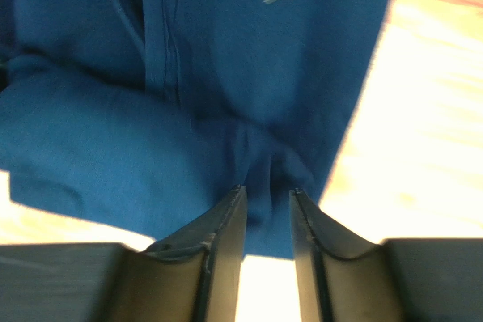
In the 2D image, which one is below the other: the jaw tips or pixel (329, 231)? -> pixel (329, 231)
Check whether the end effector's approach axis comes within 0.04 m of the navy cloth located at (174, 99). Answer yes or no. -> no
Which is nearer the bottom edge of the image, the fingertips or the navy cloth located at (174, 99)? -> the fingertips
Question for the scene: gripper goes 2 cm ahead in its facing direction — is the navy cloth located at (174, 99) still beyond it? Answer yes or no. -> yes
